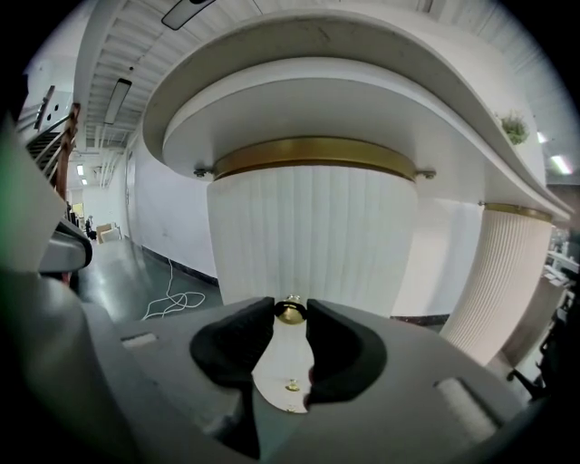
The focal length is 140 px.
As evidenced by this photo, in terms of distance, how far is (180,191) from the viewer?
3.194 ft

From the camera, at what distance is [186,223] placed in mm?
1017

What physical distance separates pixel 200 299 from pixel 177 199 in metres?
0.883

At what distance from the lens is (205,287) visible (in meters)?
0.993

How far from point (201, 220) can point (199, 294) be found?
584mm

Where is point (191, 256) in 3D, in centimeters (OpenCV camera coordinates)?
(-89.6, 21.7, 107.8)

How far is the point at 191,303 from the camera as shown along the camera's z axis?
0.812 metres

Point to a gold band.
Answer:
[312,155]

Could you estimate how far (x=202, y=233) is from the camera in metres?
0.965

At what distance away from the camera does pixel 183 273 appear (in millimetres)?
1143

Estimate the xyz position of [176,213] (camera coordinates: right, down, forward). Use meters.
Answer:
(-1.057, -0.173, 1.047)

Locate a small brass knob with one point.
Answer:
[291, 314]

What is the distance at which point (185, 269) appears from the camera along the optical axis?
115.1 cm

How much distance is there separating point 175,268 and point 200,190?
0.962 metres

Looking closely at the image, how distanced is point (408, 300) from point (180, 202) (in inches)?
69.82

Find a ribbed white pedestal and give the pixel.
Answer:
(312,236)

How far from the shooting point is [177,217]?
1.048 meters
